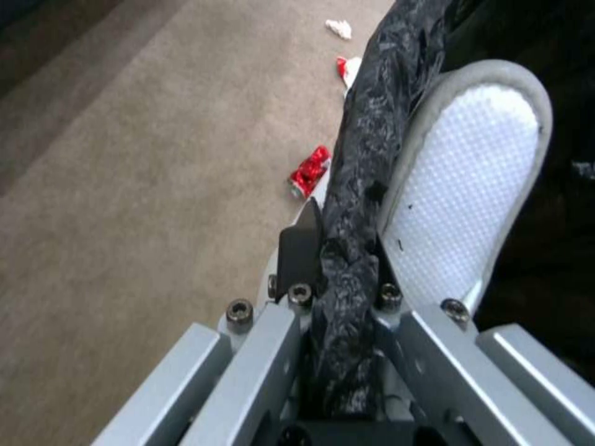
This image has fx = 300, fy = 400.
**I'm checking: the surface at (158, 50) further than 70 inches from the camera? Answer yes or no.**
no

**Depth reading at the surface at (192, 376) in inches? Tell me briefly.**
The camera is 2.8 inches from the surface at (192, 376).

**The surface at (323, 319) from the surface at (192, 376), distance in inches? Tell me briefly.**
Just about 1.5 inches.

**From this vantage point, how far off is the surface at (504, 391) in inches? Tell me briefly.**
It's about 2.5 inches away.

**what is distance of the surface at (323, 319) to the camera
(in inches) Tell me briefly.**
Roughly 3.6 inches.

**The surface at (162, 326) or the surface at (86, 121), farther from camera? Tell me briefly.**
Farther: the surface at (86, 121)

